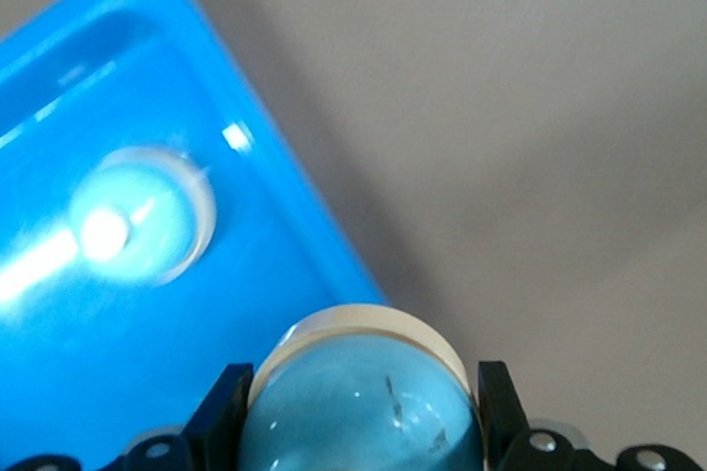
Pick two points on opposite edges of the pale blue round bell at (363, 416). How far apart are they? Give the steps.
True size ≈ 5.4 cm
Opposite edges: (247, 416), (477, 416)
Apparent size = 477 - 247 = 230 px
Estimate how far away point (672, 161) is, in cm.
25.9
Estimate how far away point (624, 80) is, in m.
0.254
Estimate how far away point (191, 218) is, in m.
0.248
